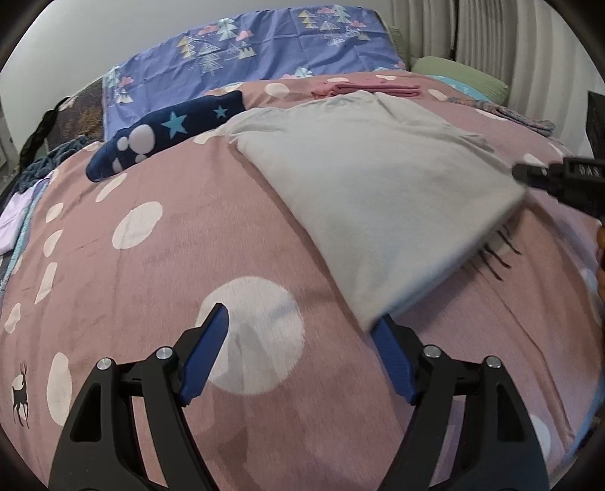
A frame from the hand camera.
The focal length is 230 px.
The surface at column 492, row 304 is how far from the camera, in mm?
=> About 110 millimetres.
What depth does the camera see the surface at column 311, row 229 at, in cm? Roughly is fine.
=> 14 centimetres from the camera.
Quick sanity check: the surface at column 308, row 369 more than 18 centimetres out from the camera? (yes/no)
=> no
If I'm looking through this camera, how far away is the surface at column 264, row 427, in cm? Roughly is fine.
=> Around 9 centimetres.
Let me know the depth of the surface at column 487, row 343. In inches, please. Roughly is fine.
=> The surface at column 487, row 343 sits about 4 inches away.
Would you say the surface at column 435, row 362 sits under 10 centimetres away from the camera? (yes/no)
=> yes
